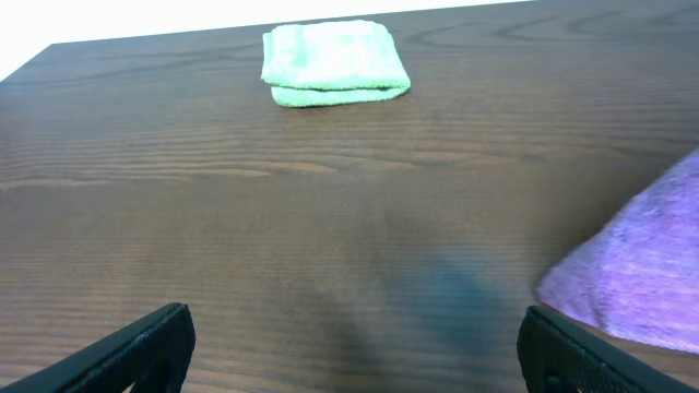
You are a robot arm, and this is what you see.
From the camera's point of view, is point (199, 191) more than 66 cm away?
No

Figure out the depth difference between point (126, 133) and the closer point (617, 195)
12.4 cm

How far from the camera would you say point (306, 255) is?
25.9 cm

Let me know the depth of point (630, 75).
37.0 cm

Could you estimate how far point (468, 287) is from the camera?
23.0 cm

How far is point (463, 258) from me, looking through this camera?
24.4 cm

